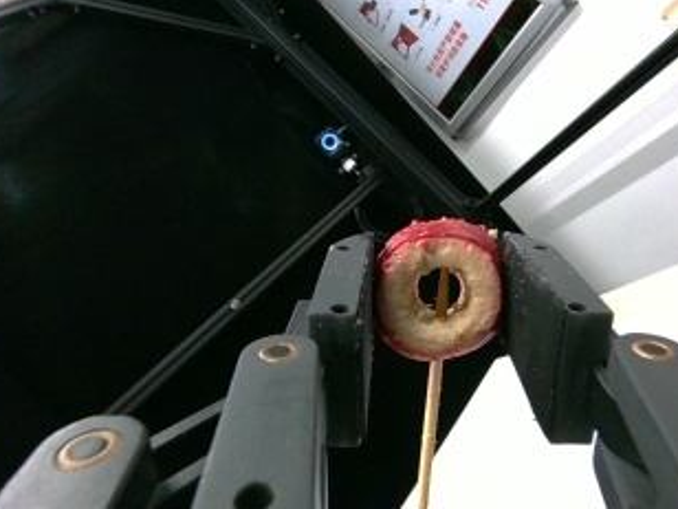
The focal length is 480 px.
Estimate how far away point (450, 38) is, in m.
1.51
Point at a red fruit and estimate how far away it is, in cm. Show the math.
Location: (450, 243)
Edges: (379, 289), (500, 289)
Apparent size = 500 - 379 = 121 px
True size ≈ 2.5 cm
Distance from the camera = focal length * true size / apparent size = 480 * 2.5 / 121 = 9.9 cm
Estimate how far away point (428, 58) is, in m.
1.59
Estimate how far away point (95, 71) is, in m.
1.32
